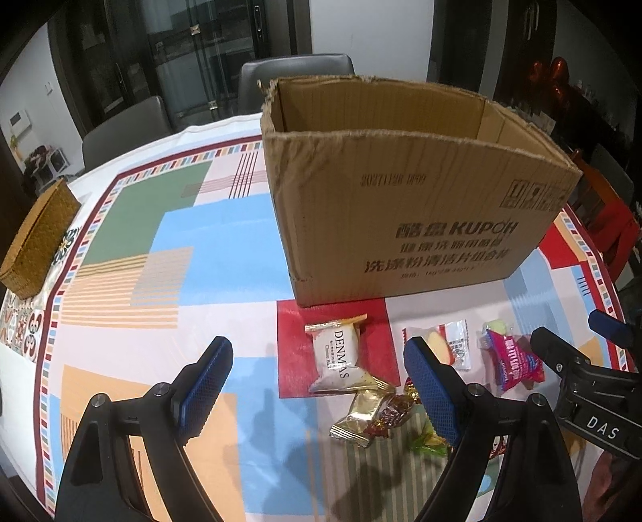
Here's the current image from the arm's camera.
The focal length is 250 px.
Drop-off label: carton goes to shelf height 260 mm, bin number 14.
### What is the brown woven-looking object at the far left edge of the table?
It looks like a wicker basket or box.

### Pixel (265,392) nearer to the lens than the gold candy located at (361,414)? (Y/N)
N.

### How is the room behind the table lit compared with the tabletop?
Dimmer, with the tabletop brighter.

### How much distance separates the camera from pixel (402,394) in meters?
0.161

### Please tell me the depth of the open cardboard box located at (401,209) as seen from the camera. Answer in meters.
0.122

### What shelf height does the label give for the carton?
The label gives a shelf height of 260 mm.

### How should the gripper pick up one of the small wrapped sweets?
Pinch it gently so it isn't crushed.

